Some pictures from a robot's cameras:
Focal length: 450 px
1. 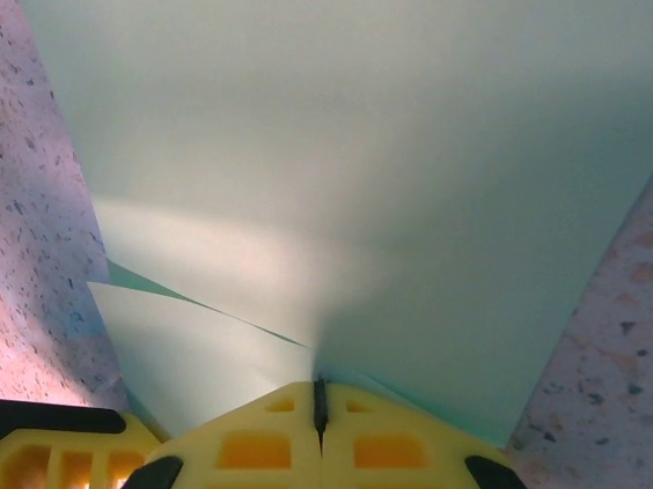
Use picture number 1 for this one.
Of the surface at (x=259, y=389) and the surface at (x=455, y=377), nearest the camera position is the surface at (x=455, y=377).
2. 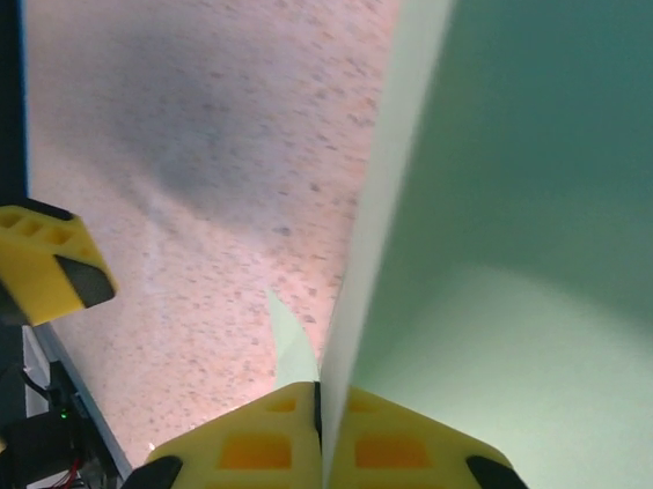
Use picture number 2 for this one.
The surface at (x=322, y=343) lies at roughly 18.3 cm from the camera.
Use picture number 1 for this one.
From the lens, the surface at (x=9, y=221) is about 14.4 cm away.
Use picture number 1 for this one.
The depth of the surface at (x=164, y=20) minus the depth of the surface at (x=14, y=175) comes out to -4.9 cm.
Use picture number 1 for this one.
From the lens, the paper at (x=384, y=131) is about 6.9 cm away.
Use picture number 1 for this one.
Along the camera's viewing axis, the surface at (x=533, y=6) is 5.4 cm out.
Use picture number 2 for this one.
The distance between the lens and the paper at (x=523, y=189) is 11.5 cm.
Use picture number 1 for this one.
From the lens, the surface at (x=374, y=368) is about 8.4 cm away.
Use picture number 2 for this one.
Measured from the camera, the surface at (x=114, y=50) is 32.1 cm away.
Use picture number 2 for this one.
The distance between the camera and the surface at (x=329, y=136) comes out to 17.0 cm.
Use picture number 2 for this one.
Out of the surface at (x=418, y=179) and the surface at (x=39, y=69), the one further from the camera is the surface at (x=39, y=69).
